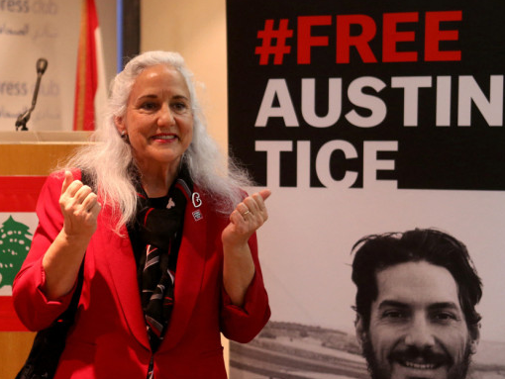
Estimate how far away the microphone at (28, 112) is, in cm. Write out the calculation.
Opposite edges: (44, 58), (20, 131)
Physical size across the line of sight ≈ 27.9 cm
Apparent size = √((44 − 20)² + (131 − 58)²) = 77 px
Focal length ≈ 690 px
Distance from the camera = focal length × physical size ÷ apparent size = 690 × 27.9 ÷ 77 = 250.0 cm
